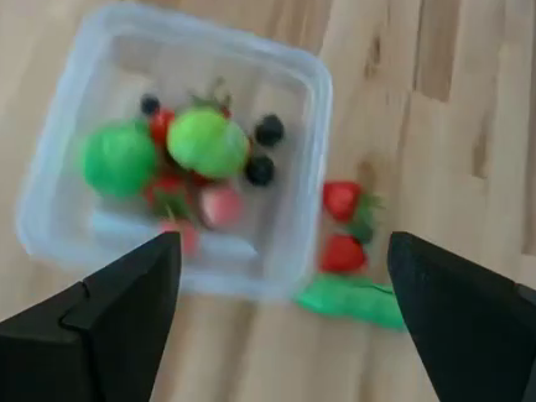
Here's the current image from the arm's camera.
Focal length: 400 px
In this photo, which edge of the green cabbage-like ball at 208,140 faces toward the red toy strawberry at 343,259: left or right?
Answer:
Right
In the camera view, does sliding the green cabbage-like ball toward the red toy strawberry at 343,259 mean moving it right or left?
Answer:
Right
Scanning upward from the bottom edge of the image, which of the red toy strawberry at 343,259 or the green cabbage-like ball do you hit last?
Answer:
The green cabbage-like ball
Plotting raw top-origin pixel (x, y) centers on a standard y-up chart, which point sits nearer the chart's bottom, the green cabbage-like ball or the red toy strawberry at 343,259?
Answer:
The green cabbage-like ball
